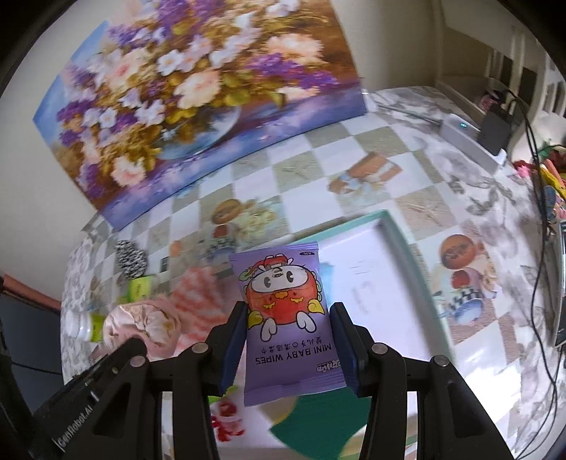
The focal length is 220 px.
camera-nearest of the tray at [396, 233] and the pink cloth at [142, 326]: The pink cloth.
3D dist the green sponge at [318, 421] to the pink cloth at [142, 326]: 16.4 centimetres.
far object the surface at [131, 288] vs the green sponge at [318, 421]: The surface at [131, 288].
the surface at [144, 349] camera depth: 12.4 centimetres.
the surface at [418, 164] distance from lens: 24.2 centimetres.
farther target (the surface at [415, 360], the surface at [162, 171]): The surface at [162, 171].
